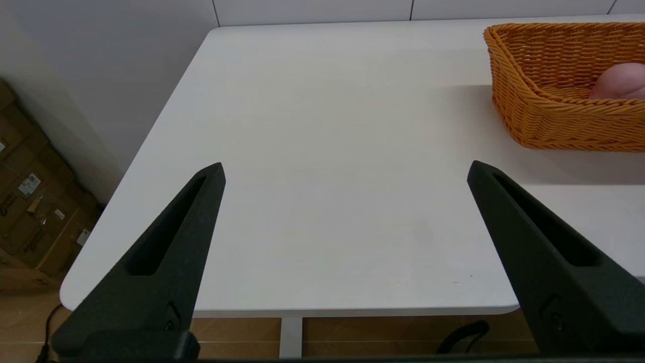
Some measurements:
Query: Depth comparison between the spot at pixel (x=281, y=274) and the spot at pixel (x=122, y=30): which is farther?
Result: spot at pixel (x=122, y=30)
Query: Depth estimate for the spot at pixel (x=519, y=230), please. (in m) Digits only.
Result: 0.093
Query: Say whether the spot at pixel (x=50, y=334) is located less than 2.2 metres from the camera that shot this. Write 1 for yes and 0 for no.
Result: 1
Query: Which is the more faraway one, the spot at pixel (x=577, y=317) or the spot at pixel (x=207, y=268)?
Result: spot at pixel (x=207, y=268)
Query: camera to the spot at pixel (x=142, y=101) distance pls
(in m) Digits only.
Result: 0.843
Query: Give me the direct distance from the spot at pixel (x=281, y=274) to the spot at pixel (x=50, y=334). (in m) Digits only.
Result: 1.142
